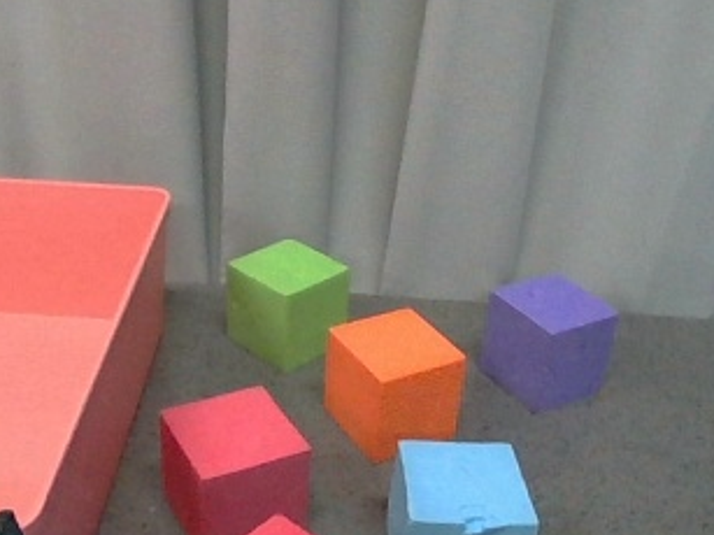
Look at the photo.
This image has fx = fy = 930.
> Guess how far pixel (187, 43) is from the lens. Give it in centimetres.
about 64.5 cm
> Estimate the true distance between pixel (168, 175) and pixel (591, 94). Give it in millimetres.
about 304 mm
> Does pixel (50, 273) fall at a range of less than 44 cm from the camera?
nope
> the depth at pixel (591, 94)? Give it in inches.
about 26.2 in
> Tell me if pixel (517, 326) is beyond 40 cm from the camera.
yep
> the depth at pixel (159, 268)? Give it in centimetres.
about 59.7 cm
